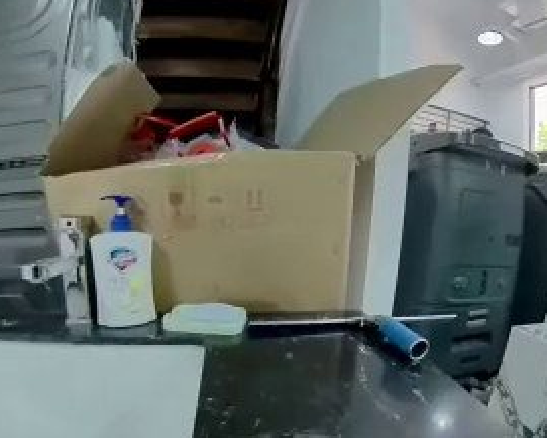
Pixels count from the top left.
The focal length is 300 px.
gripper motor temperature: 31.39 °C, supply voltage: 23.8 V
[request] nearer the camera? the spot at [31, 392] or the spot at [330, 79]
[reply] the spot at [31, 392]
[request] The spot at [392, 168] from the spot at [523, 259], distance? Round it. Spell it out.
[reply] eighty-four centimetres
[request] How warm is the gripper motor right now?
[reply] 31.39 °C
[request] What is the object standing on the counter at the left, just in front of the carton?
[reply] a white pump bottle
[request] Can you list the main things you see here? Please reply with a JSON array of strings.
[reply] ["open cardboard box", "white pump bottle with blue top", "pale green rounded block", "thin rod", "blue cylinder", "metal tap-like fixture", "dark shiny countertop", "white flat sheet", "large dark grey bin-like container", "metal chain", "ceiling light"]
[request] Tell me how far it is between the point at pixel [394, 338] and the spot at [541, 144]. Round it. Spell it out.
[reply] three hundred sixteen centimetres
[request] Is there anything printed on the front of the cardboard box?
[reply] Yes, it has faint reddish-brown printed symbols in small squares.
